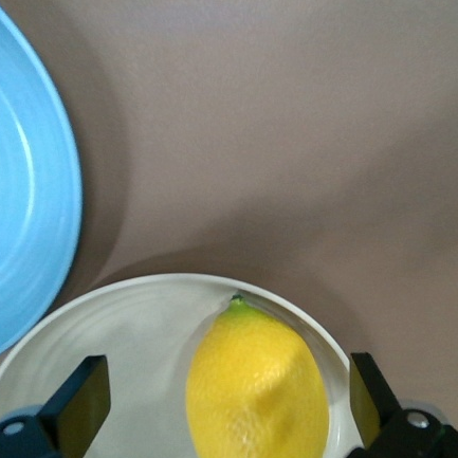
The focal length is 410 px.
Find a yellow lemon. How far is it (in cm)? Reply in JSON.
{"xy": [256, 389], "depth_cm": 15.9}
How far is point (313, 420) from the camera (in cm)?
16.6
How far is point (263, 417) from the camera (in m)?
0.16
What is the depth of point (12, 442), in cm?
9.8
